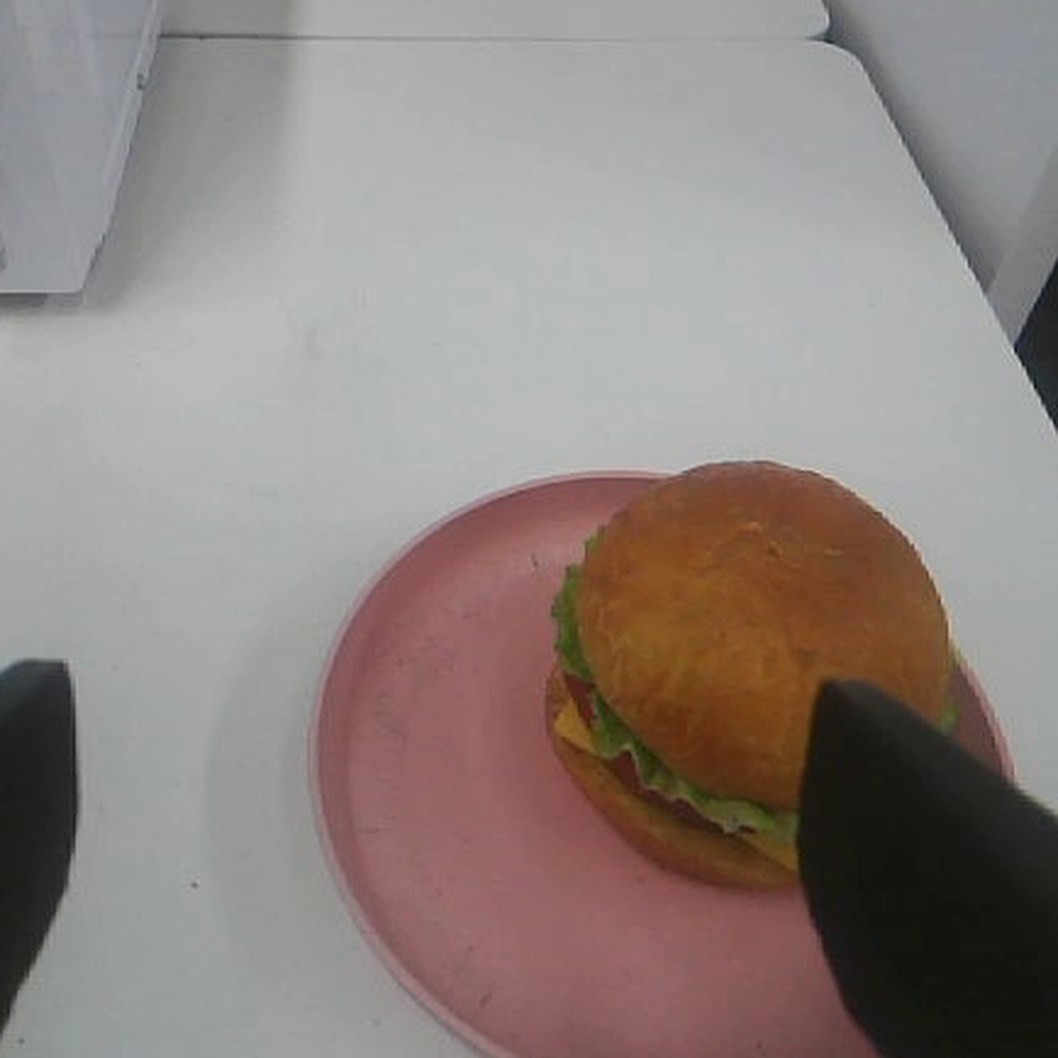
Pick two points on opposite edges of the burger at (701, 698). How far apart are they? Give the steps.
True size ≈ 11.6 cm
Edge pixels: (595, 804), (884, 520)
Size in pixels = √((884 - 595)² + (804 - 520)²) = 405 px
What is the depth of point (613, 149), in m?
0.628
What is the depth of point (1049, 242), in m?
0.574
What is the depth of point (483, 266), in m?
0.562
